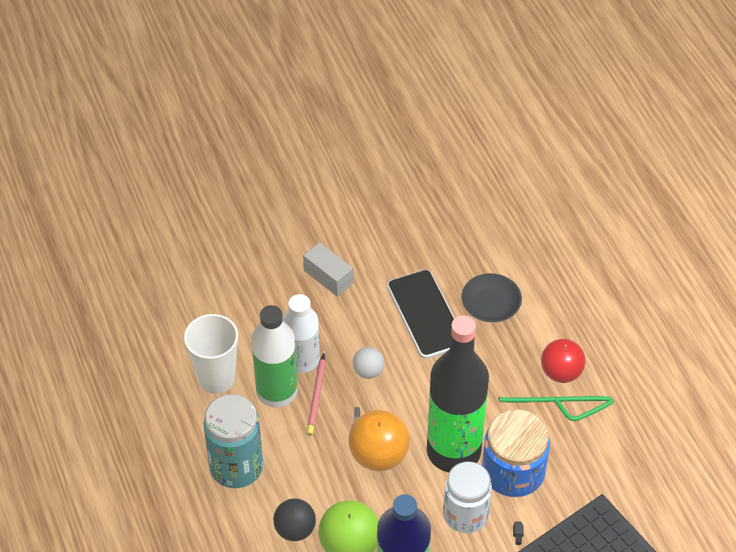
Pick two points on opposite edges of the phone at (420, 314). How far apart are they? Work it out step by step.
Actual size ≈ 7.1 cm
Edge pixels: (404, 323), (446, 302)
Apparent size = √((446 − 404)² + (323 − 302)²) = 47 px
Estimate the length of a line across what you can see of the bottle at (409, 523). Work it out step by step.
Actual size ≈ 6.5 cm
Edge pixels: (378, 523), (430, 523)
Apparent size = 430 − 378 = 52 px
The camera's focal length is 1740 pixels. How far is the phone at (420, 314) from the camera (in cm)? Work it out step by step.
Distance from the camera = focal length × actual size / apparent size = 1740 × 7.1 / 47 = 262.9 cm
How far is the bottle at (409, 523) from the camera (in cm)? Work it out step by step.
Distance from the camera = focal length × actual size / apparent size = 1740 × 6.5 / 52 = 217.5 cm
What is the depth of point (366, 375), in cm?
245.3
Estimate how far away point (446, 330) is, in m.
2.52
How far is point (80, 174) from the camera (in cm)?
270.2
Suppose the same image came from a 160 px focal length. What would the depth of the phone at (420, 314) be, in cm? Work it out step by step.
Distance from the camera = focal length × actual size / apparent size = 160 × 7.1 / 47 = 24.2 cm
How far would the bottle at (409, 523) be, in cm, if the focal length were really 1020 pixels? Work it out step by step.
Distance from the camera = focal length × actual size / apparent size = 1020 × 6.5 / 52 = 127.5 cm
